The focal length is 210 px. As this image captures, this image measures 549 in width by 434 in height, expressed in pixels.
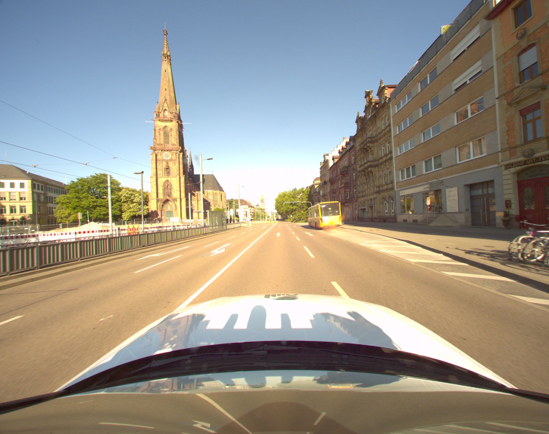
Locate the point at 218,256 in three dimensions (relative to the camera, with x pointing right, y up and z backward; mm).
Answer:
(-2564, -1730, -8854)

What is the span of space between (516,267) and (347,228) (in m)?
17.9

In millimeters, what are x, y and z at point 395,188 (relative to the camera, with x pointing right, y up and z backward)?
(16054, 3737, -28052)

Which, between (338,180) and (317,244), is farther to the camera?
(338,180)

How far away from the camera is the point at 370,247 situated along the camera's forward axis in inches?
389

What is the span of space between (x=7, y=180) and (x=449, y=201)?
121529mm

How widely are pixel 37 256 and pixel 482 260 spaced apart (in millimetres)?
13980

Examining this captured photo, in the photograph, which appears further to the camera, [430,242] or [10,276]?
[430,242]

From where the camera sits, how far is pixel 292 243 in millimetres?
12185

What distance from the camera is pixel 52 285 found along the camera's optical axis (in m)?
5.97

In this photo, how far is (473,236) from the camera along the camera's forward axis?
1131 centimetres

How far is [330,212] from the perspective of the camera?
24.0 m

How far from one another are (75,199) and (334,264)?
8376 centimetres

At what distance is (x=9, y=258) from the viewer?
6340mm

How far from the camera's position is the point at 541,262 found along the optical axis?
4.96 metres

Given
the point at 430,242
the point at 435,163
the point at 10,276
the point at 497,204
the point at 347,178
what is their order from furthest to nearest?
the point at 347,178, the point at 435,163, the point at 497,204, the point at 430,242, the point at 10,276

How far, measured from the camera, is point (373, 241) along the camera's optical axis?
38.1 ft

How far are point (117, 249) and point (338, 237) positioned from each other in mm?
13746

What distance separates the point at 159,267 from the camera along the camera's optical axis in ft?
24.0

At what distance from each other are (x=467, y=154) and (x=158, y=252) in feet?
82.8

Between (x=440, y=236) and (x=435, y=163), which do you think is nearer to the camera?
(x=440, y=236)

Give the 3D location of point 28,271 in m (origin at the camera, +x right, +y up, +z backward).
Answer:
(-8.48, -1.86, -6.96)

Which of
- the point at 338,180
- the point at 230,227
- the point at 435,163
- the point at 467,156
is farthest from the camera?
the point at 338,180
